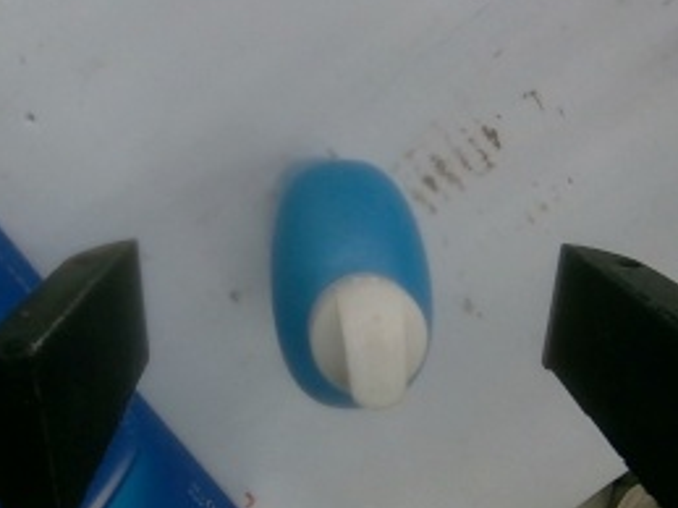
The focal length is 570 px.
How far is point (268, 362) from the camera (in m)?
0.355
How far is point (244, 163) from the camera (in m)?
0.334
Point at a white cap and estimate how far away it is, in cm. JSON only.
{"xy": [370, 331], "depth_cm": 15.4}
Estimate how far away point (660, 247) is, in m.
0.354
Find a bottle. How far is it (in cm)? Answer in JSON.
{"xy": [349, 271], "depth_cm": 17.3}
